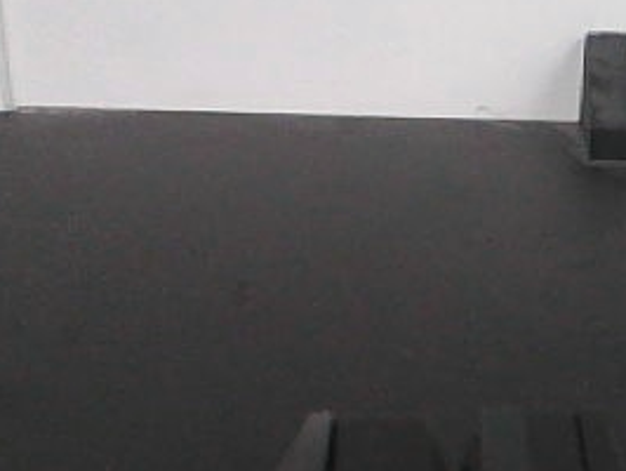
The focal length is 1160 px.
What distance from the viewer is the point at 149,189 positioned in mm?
721

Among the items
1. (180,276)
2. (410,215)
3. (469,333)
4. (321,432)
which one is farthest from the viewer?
(410,215)

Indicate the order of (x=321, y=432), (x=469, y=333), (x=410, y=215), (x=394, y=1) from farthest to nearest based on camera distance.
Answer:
(x=394, y=1) > (x=410, y=215) > (x=469, y=333) > (x=321, y=432)

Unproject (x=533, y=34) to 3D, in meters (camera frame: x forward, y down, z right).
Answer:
(0.817, -0.145, 0.157)

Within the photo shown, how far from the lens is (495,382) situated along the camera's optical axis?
1.633ft

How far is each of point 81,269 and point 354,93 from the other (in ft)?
0.998

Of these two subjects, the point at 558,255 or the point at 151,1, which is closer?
the point at 558,255

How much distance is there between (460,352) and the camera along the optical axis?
523 millimetres

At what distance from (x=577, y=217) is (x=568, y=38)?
0.200 m

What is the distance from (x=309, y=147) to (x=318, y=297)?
23.1 centimetres

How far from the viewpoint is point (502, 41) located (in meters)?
0.823

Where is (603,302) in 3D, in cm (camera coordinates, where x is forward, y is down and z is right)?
(56.5, 3.4, 14.4)

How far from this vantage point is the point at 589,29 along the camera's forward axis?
0.809 meters

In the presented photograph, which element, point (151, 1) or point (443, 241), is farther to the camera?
point (151, 1)

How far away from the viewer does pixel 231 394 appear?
0.497 metres

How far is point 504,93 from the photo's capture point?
32.95 inches

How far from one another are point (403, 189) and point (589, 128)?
13.9cm

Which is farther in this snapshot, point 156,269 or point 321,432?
point 156,269

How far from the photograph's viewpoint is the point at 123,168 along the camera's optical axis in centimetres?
75.8

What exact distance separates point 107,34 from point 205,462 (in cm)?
48.3

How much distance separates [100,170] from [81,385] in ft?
0.878

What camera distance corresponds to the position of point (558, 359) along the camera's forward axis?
516 mm

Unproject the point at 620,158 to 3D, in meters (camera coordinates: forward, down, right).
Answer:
(0.748, -0.050, 0.202)
